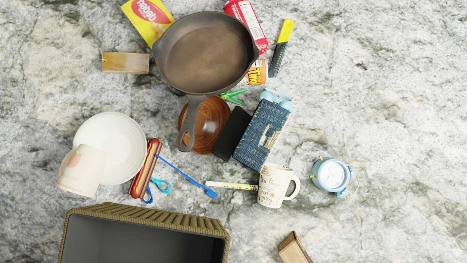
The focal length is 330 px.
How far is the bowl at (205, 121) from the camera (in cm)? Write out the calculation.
Edges: (219, 96), (192, 151)
True span across the view ≈ 15.0 cm
Span in pixels = √((219 - 192)² + (151 - 96)²) = 61 px
Depth = focal length × true span / span in pixels = 330 × 15.0 / 61 = 81.1 cm
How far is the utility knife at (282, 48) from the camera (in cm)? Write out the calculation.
Edges: (289, 19), (270, 78)
True span across the view ≈ 16.0 cm
Span in pixels = √((289 - 270)² + (78 - 19)²) = 62 px
Depth = focal length × true span / span in pixels = 330 × 16.0 / 62 = 85.2 cm
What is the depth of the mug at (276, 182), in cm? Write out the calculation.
Edges: (275, 163), (275, 208)
True span across the view ≈ 11.2 cm
Span in pixels = 208 - 163 = 45 px
Depth = focal length × true span / span in pixels = 330 × 11.2 / 45 = 82.1 cm
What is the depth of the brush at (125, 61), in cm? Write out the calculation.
Edges: (101, 62), (149, 63)
True span across the view ≈ 12.1 cm
Span in pixels = √((149 - 101)² + (63 - 62)²) = 48 px
Depth = focal length × true span / span in pixels = 330 × 12.1 / 48 = 83.2 cm
